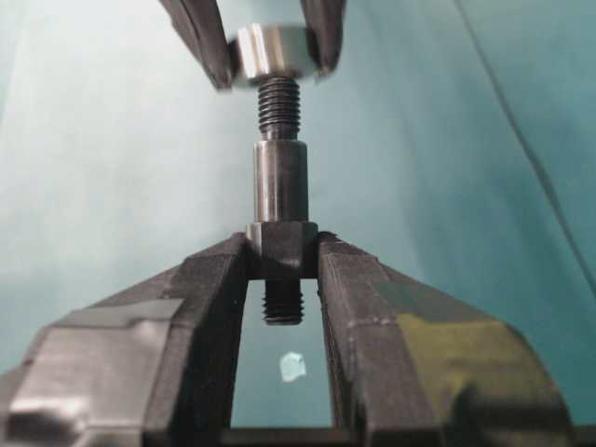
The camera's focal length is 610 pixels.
[request] What's the distance to the spot at pixel [128, 277] from the camera position in mm? Roughly is fine. Use a full sentence.
[reply] The spot at pixel [128, 277] sits 341 mm from the camera.
[request] So how far away from us is the spot at pixel [16, 223] in this picture in mm? Roughly is fine. Use a full sentence.
[reply] The spot at pixel [16, 223] appears at a camera distance of 373 mm.
[request] Depth estimate for the spot at pixel [275, 295], please. Use mm. Roughly is fine. Use a full sentence.
[reply] The estimated depth of the spot at pixel [275, 295] from the camera is 156 mm.
[request] In this picture, how far from the camera is the spot at pixel [148, 16] in mm? Roughly is fine. Use a full sentence.
[reply] The range from the camera to the spot at pixel [148, 16] is 478 mm.
[request] When you look at this photo, can you tell me which of the two, the spot at pixel [294, 264] or the spot at pixel [36, 36], is positioned farther away from the camera that took it? Use a full sentence.
[reply] Given the spot at pixel [294, 264] and the spot at pixel [36, 36], the farther one from the lens is the spot at pixel [36, 36].
[request] How much distance separates the camera from the spot at pixel [345, 74] in mm? Roughly is fine. Use a full sentence.
[reply] The camera sees the spot at pixel [345, 74] at a depth of 412 mm.
[request] What's the as-the-crow-flies distance from the spot at pixel [294, 264] to the spot at pixel [345, 74] in mm? Roughly is fine. Use a full sentence.
[reply] A string stretched from the spot at pixel [294, 264] to the spot at pixel [345, 74] would measure 285 mm.
